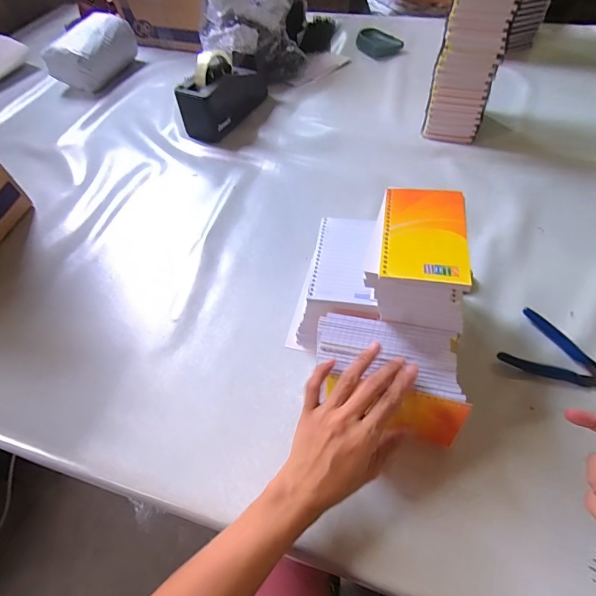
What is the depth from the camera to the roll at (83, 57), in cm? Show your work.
Opposite edges: (53, 78), (127, 21)
True span parallel to the image plane ≈ 22.0 cm
Apparent span = √((127 - 53)² + (78 - 21)²) = 93 px
Focal length ≈ 370 px
Depth = focal length × true span / apparent span = 370 × 22.0 / 93 = 87.5 cm
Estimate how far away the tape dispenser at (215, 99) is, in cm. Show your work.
Opposite edges: (182, 119), (266, 82)
True span parallel to the image plane ≈ 18.3 cm
Apparent span = √((266 - 182)² + (119 - 82)²) = 92 px
Depth = focal length × true span / apparent span = 370 × 18.3 / 92 = 73.6 cm
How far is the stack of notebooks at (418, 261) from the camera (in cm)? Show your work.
Opposite edges: (418, 188), (418, 326)
True span parallel to the image plane ≈ 14.5 cm
Apparent span = 326 - 188 = 138 px
Depth = focal length × true span / apparent span = 370 × 14.5 / 138 = 38.9 cm
